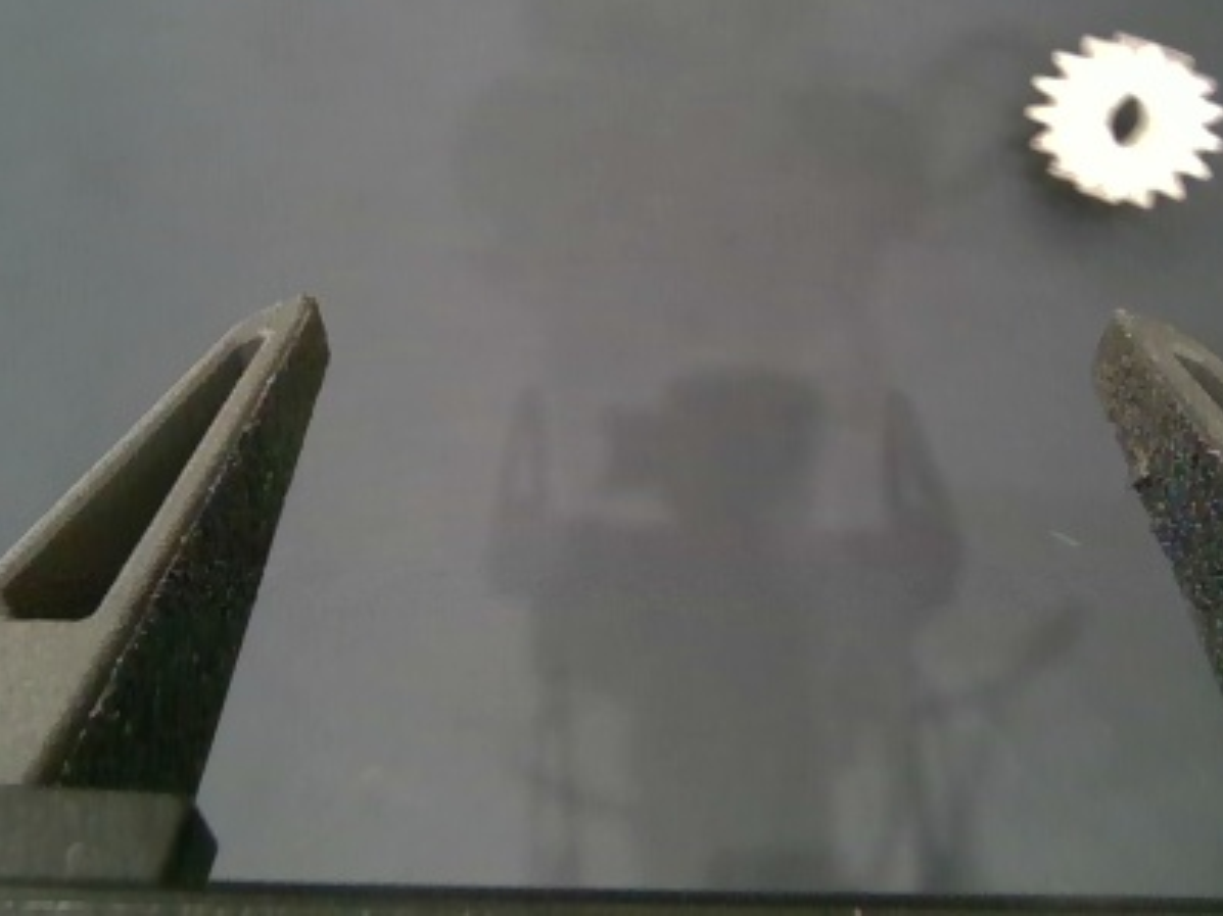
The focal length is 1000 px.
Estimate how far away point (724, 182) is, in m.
0.288
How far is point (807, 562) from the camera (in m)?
0.286
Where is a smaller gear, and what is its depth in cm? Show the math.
Position in the image: (1129, 114)
Edge pixels: (1038, 88), (1210, 152)
Span in the image = √((1210 − 1038)² + (152 − 88)²) = 184 px
Actual span ≈ 4.6 cm
Distance from the camera = focal length × actual span / span in the image = 1000 × 4.6 / 184 = 25.0 cm
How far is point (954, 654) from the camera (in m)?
0.282
